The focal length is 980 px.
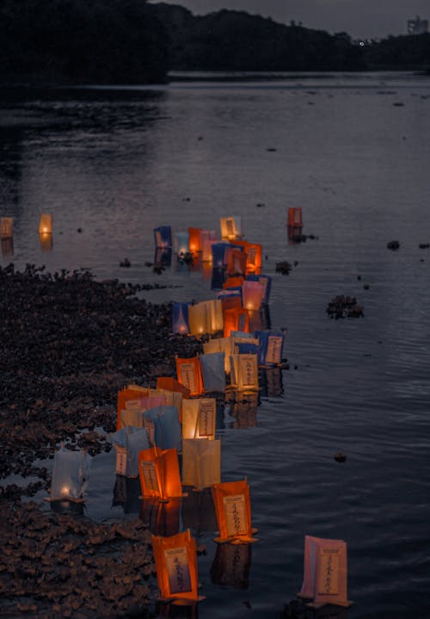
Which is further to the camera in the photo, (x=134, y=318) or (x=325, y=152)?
(x=325, y=152)

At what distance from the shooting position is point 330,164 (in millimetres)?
47844

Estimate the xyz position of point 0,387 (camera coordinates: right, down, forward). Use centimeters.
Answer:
(-322, 118, 1476)

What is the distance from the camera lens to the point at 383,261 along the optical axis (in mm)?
24766

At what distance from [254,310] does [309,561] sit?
36.0 feet

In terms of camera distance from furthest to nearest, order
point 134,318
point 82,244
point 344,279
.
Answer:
point 82,244
point 344,279
point 134,318

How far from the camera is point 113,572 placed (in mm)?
9289

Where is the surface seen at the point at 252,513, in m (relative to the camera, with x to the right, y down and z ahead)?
(0.41, 2.24, 10.80)

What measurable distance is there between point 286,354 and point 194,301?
4.19 meters

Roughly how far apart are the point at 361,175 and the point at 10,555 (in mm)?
36061

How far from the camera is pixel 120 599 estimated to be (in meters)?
8.93

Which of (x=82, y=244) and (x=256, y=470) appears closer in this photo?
(x=256, y=470)

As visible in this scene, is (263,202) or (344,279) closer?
(344,279)

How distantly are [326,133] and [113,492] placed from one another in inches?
2312

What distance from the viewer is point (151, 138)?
61750 millimetres

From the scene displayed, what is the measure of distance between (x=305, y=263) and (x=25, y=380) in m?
11.1

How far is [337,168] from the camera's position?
151ft

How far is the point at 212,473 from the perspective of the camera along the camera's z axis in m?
11.4

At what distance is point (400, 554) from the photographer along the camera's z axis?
988 centimetres

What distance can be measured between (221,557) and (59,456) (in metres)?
2.26

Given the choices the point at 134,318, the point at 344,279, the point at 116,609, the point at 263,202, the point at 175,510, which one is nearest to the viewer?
the point at 116,609

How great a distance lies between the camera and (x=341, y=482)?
1160 centimetres

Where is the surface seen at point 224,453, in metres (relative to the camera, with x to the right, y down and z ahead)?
(0.13, 1.83, 12.55)
